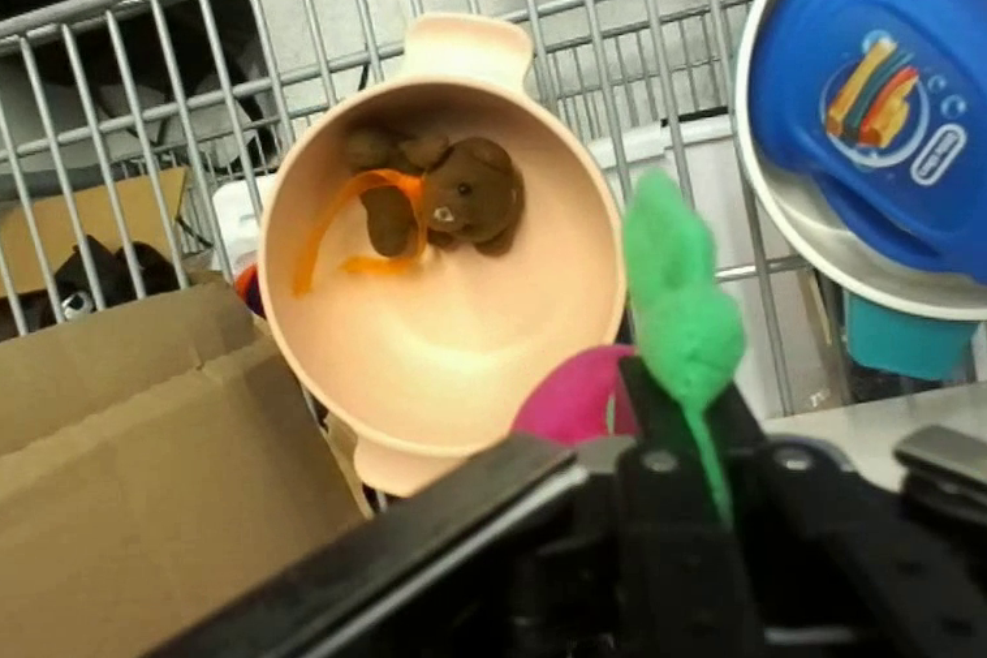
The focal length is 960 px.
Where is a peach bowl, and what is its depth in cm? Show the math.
Pixel: (444, 358)
Endpoints: (276, 340), (586, 153)
Size in pixels = sqrt((586 - 276)**2 + (340 - 153)**2) = 362 px
Actual size ~ 11.9 cm
Depth = focal length * actual size / size in pixels = 960 * 11.9 / 362 = 31.6 cm
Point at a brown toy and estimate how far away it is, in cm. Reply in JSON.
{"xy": [477, 196], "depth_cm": 30.9}
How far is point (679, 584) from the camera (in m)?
0.09
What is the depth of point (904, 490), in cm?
12.2
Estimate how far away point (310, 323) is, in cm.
32.8
